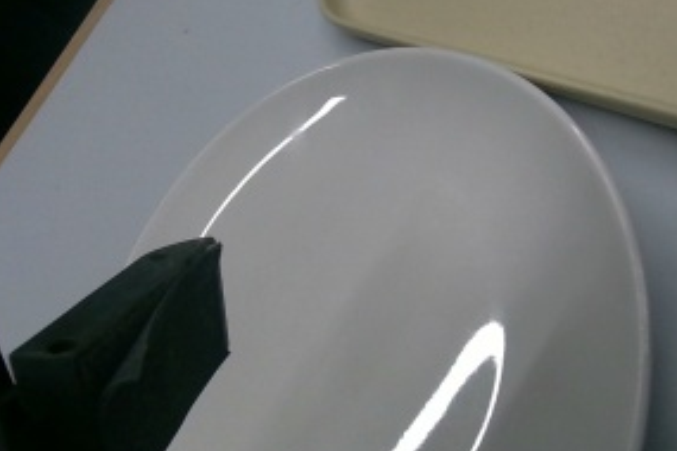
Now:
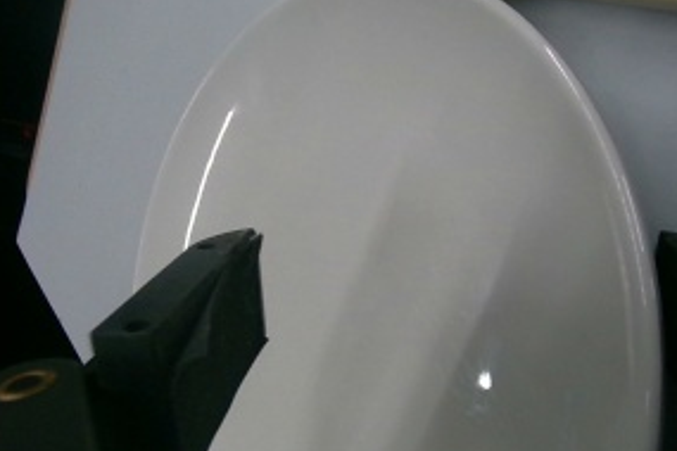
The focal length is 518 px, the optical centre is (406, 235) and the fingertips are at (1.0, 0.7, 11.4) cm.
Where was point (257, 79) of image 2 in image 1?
[294, 125]
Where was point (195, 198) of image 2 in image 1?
[207, 224]
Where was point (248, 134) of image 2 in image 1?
[267, 172]
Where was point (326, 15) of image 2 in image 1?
[380, 78]
